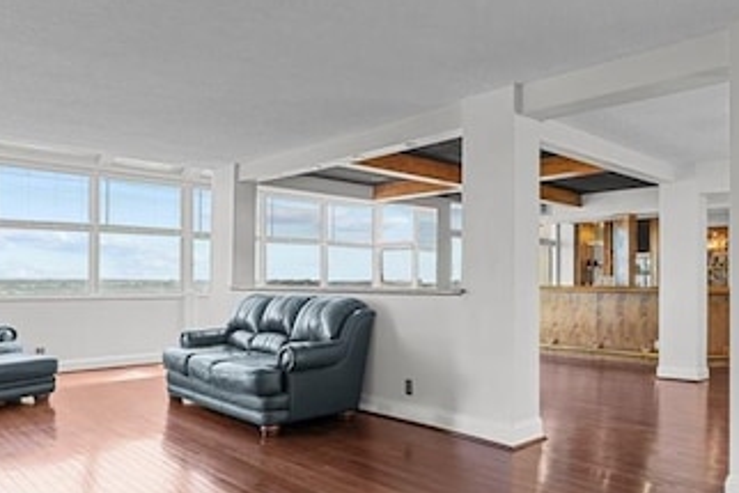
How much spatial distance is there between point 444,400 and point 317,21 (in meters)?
2.82

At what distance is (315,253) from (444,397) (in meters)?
5.76

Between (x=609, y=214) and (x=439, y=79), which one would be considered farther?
(x=609, y=214)

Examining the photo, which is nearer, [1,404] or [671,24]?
[671,24]

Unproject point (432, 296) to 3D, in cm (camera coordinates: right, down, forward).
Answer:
(55, 42, 494)

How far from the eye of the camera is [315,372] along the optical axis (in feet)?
16.2

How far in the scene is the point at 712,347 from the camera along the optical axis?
737cm

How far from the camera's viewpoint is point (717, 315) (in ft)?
24.6

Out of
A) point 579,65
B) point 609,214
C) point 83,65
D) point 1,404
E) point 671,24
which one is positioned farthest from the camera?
point 609,214

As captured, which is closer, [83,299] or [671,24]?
[671,24]

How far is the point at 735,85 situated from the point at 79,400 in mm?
6230

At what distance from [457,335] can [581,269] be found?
6.17m

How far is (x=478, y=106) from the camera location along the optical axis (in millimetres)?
4537

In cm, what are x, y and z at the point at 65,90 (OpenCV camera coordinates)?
(-209, -109, 507)

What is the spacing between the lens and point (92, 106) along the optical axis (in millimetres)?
5502

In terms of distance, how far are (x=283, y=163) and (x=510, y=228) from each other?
3.43 meters

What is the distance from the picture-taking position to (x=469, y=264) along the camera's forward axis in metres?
4.57

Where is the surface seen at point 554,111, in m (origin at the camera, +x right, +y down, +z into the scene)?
(1.29, -0.92, 4.10)

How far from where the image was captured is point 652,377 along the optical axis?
22.0 feet

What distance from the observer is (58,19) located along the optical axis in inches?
146

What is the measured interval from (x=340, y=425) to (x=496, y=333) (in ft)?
5.15

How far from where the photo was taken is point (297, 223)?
33.1 feet

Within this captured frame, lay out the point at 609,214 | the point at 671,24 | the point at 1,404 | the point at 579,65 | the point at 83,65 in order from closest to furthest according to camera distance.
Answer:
the point at 671,24
the point at 579,65
the point at 83,65
the point at 1,404
the point at 609,214
